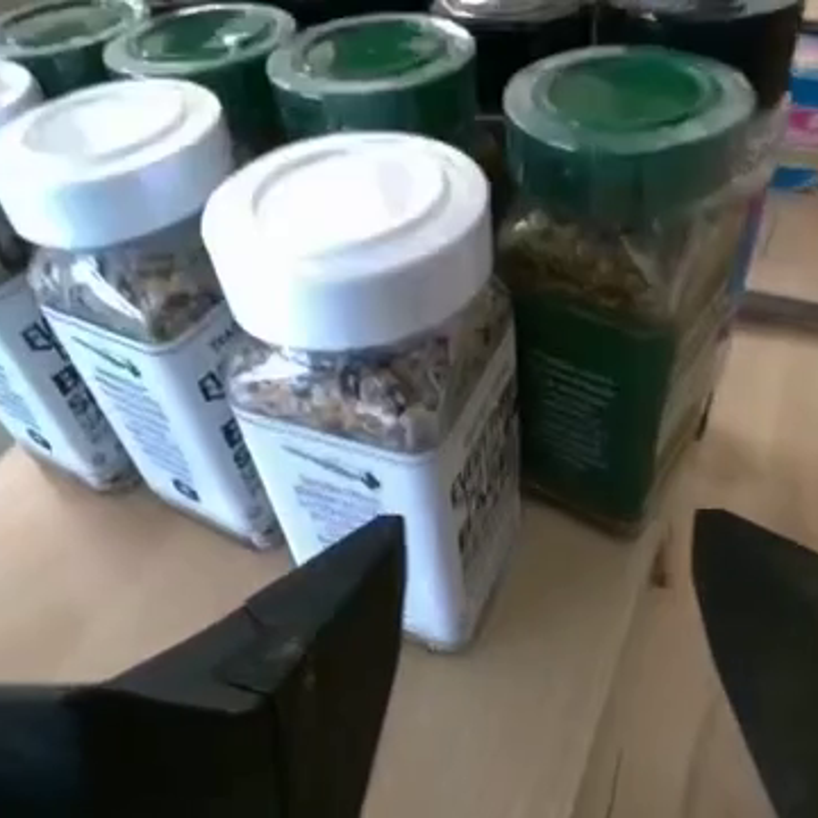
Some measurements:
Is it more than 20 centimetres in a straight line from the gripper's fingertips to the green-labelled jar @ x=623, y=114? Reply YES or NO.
NO

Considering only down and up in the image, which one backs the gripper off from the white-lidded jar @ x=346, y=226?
Down

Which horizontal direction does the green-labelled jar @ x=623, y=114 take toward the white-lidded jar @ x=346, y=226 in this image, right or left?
Left

